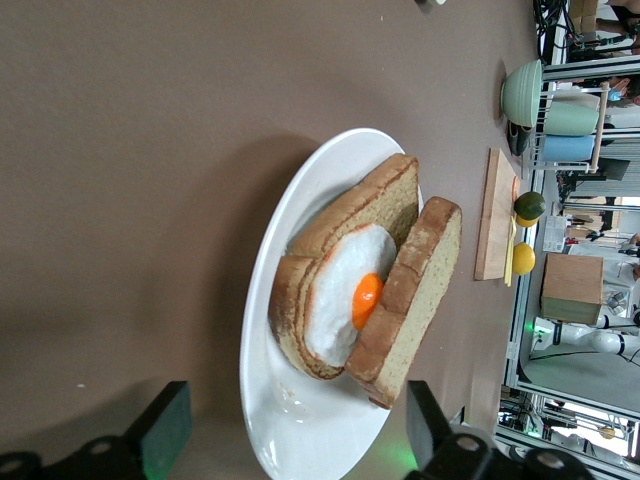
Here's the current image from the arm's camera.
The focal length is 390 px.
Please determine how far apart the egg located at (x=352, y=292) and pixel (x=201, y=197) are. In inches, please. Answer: The direct distance between the egg located at (x=352, y=292) and pixel (x=201, y=197) works out to 4.0in.
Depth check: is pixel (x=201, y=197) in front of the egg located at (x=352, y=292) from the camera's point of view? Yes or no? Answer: Yes
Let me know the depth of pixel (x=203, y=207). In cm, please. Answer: Pixel (x=203, y=207) appears at a camera distance of 17.7cm.
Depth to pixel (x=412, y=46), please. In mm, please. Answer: The range from the camera to pixel (x=412, y=46) is 358mm.
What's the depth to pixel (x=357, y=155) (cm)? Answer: The depth of pixel (x=357, y=155) is 23.1cm.
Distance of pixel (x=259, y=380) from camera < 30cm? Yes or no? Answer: Yes
